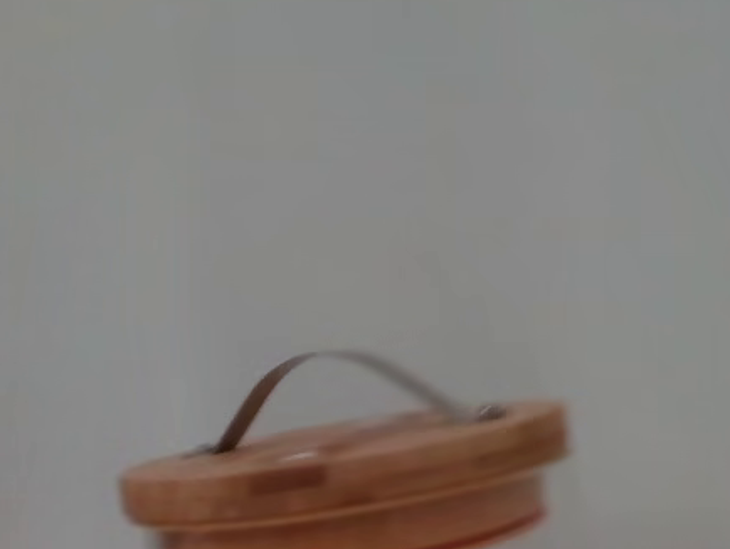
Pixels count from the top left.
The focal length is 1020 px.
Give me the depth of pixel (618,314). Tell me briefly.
About 42.8 centimetres.
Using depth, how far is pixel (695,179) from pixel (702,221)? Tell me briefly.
Somewhere around 1.7 centimetres.
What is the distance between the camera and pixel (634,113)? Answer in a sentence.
That's 42.9 centimetres.
